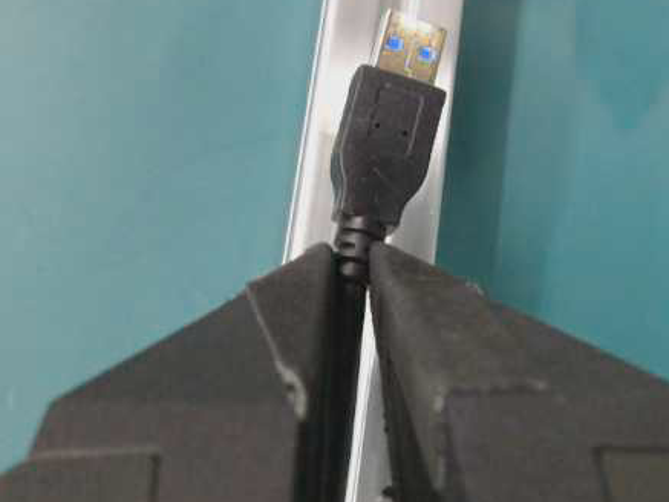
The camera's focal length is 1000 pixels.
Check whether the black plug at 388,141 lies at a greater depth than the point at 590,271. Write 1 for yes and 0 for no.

0

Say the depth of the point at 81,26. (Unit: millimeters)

228 millimeters

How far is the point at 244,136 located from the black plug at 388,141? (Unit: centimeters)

7.3 centimeters

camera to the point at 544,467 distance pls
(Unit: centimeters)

7.3 centimeters

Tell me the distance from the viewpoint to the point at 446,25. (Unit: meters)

0.211 meters

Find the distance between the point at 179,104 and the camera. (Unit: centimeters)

22.6 centimeters

